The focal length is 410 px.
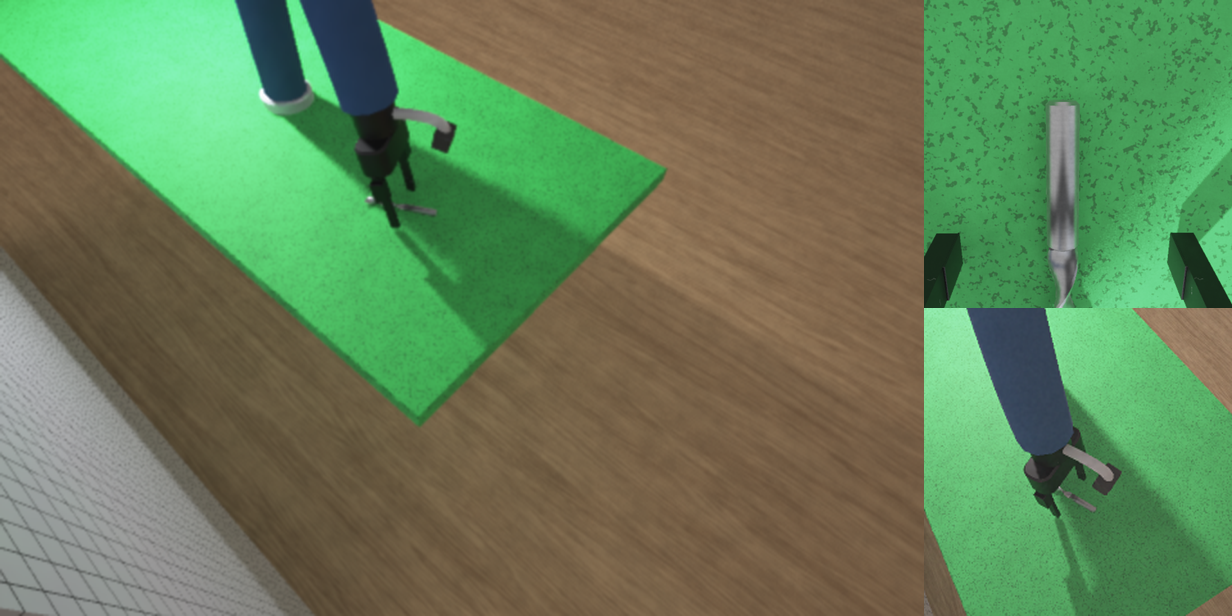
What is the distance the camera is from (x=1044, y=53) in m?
0.131

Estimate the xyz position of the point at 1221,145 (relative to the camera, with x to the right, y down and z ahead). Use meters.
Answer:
(0.049, -0.003, 0.139)

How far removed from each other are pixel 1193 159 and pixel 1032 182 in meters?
0.056

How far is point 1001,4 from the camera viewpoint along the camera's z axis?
0.417ft

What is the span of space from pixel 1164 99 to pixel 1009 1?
0.059 meters

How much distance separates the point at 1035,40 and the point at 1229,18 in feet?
0.203

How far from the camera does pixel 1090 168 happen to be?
140 millimetres

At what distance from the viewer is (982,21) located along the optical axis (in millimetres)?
128

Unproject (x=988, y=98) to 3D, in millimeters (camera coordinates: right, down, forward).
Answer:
(-30, -18, 134)

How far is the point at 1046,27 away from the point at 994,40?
0.056ft

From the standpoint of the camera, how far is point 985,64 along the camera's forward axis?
0.131 meters

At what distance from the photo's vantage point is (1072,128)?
0.126 metres

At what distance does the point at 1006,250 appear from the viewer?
0.146 m

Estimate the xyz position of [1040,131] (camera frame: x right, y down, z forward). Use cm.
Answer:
(-1.3, -0.7, 13.6)

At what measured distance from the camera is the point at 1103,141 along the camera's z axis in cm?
13.8

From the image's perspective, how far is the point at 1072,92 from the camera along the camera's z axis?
0.134m
